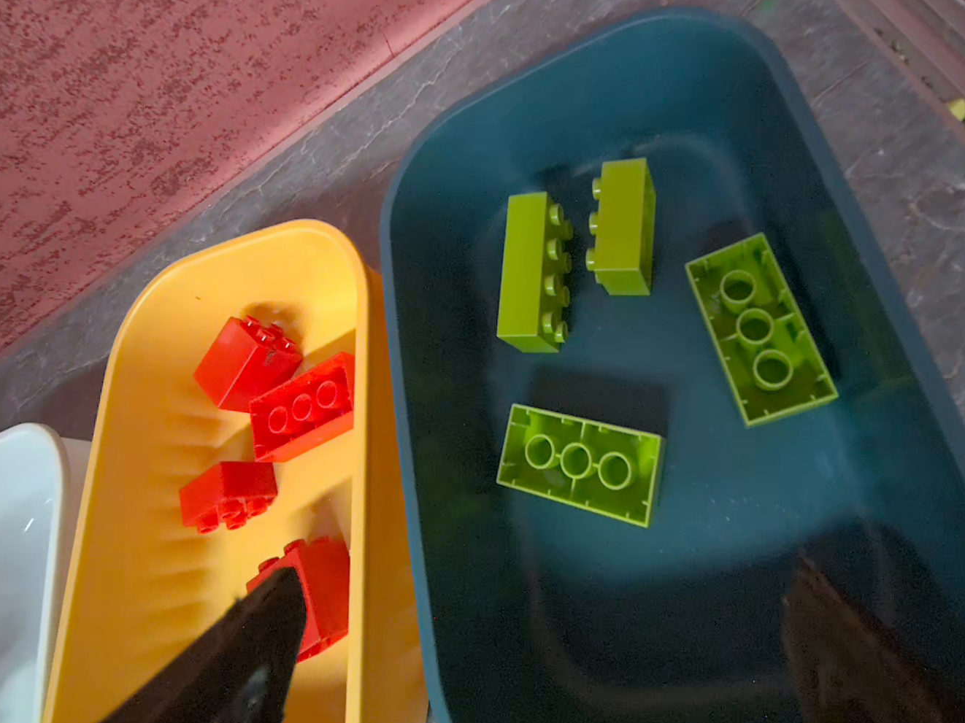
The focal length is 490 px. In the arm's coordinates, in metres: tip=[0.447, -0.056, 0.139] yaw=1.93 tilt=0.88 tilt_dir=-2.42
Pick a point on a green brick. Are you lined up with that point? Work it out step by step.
Green brick: at (776, 372)
Spot straight below the gripper: (646, 547)
Gap right in the image: about 0.055 m
Gap up in the image: about 0.059 m
Image right, in the arm's axes = (cos(yaw), sin(yaw)) = (cos(1.93), sin(1.93)) = (-0.352, 0.936)
Image up, in the arm's axes = (-sin(yaw), cos(yaw)) = (-0.936, -0.352)
Move = gap right * image right + gap up * image up = 0.055 * (-0.352, 0.936) + 0.059 * (-0.936, -0.352) = (-0.075, 0.031) m
Target = tip + move = (0.447, -0.056) + (-0.075, 0.031) = (0.372, -0.025) m
Length of the move = sqrt((-0.075)^2 + 0.031^2) = 0.081 m
Lined up (within 0.02 m)? 0.081 >= 0.02, so no
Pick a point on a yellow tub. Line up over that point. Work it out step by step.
Yellow tub: at (158, 578)
Spot straight below the gripper: (646, 547)
Gap right in the image: about -0.244 m
Gap up in the image: about -0.017 m
Image right, in the arm's axes = (cos(yaw), sin(yaw)) = (cos(1.93), sin(1.93)) = (-0.352, 0.936)
Image up, in the arm's axes = (-sin(yaw), cos(yaw)) = (-0.936, -0.352)
Move = gap right * image right + gap up * image up = -0.244 * (-0.352, 0.936) + (-0.017) * (-0.936, -0.352) = (0.102, -0.222) m
Target = tip + move = (0.447, -0.056) + (0.102, -0.222) = (0.549, -0.278) m
Length of the move = sqrt(0.102^2 + (-0.222)^2) = 0.244 m
Lined up before moving (within 0.02 m)? 0.244 >= 0.02, so no
